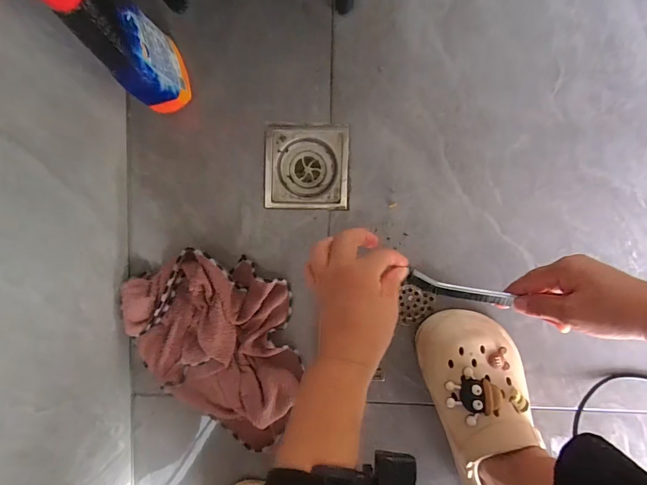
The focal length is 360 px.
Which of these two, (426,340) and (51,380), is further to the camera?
(426,340)

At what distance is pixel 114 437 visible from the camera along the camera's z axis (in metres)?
0.413

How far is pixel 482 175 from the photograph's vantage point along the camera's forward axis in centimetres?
41.4

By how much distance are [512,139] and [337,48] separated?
228 mm

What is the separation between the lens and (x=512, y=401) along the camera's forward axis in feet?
1.211

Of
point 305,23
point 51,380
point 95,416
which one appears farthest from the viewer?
point 305,23

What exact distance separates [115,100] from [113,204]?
0.117 meters

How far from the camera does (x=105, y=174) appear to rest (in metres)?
0.390

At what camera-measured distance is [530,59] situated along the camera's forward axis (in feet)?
1.348

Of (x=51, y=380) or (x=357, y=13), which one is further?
(x=357, y=13)

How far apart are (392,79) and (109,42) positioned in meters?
0.287

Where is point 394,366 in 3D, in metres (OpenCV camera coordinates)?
(0.087, 0.151, 0.436)

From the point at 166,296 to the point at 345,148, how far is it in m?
0.265

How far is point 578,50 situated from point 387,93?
22.2 cm

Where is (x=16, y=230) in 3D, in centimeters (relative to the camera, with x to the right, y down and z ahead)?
(-24.6, -1.0, 28.8)

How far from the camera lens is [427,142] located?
42.0 centimetres

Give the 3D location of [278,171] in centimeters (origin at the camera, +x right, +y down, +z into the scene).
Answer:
(-5.4, -8.6, 43.1)

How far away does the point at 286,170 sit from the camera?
437mm

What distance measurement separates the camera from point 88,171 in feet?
1.199

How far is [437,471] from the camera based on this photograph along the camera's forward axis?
446mm

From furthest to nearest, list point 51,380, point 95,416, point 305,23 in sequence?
point 305,23
point 95,416
point 51,380

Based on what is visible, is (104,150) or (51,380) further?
(104,150)

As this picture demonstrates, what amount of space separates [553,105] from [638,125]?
0.320ft
